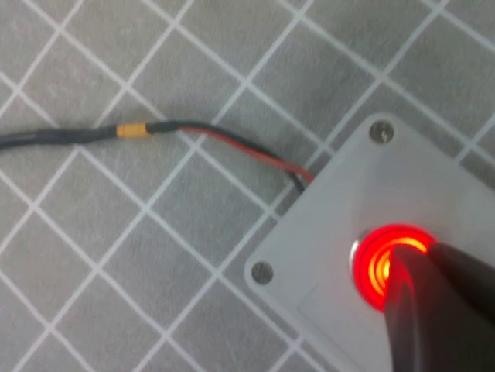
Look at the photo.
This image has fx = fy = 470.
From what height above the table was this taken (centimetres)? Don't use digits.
twenty-two centimetres
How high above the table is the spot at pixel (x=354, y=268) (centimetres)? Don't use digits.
seven centimetres
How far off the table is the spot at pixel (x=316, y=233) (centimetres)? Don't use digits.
seven centimetres
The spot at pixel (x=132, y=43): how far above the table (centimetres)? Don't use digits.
zero centimetres
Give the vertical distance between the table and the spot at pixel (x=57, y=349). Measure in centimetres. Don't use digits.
zero centimetres
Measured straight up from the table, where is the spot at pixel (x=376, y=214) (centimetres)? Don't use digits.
seven centimetres
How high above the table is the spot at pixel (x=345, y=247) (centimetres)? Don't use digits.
seven centimetres
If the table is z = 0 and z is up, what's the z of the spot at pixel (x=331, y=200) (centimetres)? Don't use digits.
six centimetres
